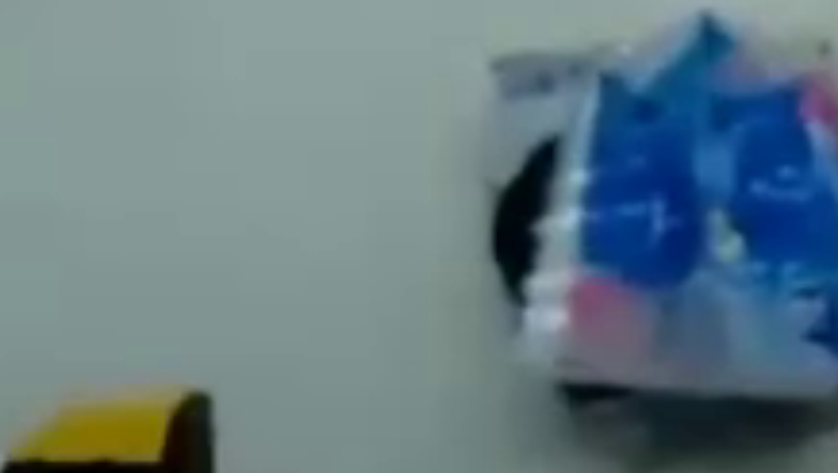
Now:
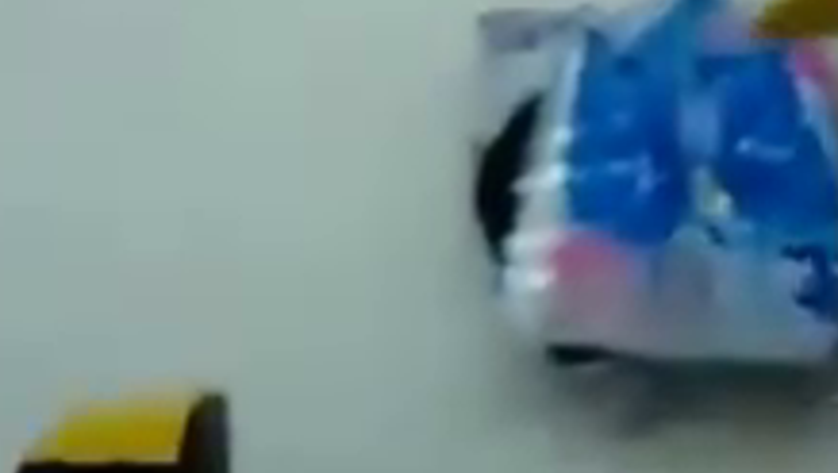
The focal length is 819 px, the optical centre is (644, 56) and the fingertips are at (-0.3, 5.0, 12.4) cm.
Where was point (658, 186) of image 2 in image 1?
[672, 228]
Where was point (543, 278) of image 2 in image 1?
[559, 319]
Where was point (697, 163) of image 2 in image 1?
[711, 205]
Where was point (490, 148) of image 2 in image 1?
[506, 191]
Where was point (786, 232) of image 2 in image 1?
[797, 272]
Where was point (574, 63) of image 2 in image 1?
[590, 106]
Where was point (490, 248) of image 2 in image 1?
[508, 289]
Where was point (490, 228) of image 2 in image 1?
[508, 270]
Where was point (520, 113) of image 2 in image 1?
[537, 156]
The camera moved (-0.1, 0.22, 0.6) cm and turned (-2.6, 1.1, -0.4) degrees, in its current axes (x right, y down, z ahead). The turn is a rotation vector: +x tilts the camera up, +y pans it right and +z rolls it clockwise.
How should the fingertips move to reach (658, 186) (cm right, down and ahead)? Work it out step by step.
Match in image 1: (672, 228)
Lens distortion: small
Without the rotation = (672, 228) rotated by (2.6, -1.1, 0.4) degrees = (655, 190)
Parallax in y = 190 − 186 = 4 px, too small to triangulate
Depth by eye ≈ 24.0 cm
Right of the camera = (x − centre x) × depth / focal length = (658 − 644) × 24.0 / 819 = 0.4 cm
Down from the camera = (y − centre y) × depth / focal length = (186 − 56) × 24.0 / 819 = 3.8 cm
From the fingertips = (right, down, depth) − fingertips = (0.4, 3.8, 24.0) − (-0.3, 5.0, 12.4) = (0.7, -1.2, 11.6) cm
If I closed now, would that point be between the fingertips? no
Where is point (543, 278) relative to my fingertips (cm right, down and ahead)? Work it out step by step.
Match in image 1: (559, 319)
Lens distortion: small
Without the rotation = (559, 319) rotated by (2.6, -1.1, 0.4) degrees = (543, 278)
Parallax in x = 543 − 543 = 0 px, too small to triangulate
Depth by eye ≈ 22.5 cm
Right of the camera ≈ -2.9 cm
Down from the camera ≈ 6.3 cm
From the fingertips = (right, down, depth) − fingertips = (-2.9, 6.3, 22.5) − (-0.3, 5.0, 12.4) = (-2.6, 1.3, 10.1) cm
If I closed now, would that point be between the fingertips? no
